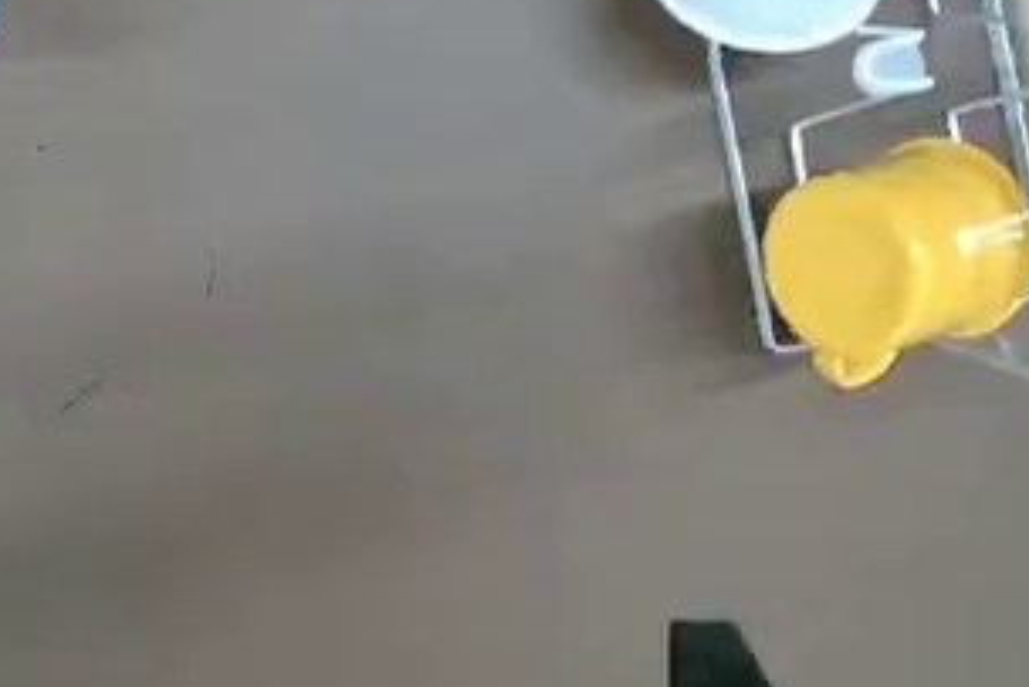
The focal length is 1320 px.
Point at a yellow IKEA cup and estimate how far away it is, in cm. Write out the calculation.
Location: (898, 252)
Edge pixels: (867, 166), (936, 336)
Apparent size = sqrt((936 - 867)^2 + (336 - 166)^2) = 183 px
Physical size ≈ 6.3 cm
Distance = focal length * physical size / apparent size = 1320 * 6.3 / 183 = 45.4 cm
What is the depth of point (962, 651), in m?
0.608
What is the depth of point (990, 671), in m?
0.609
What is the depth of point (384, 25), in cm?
60.1
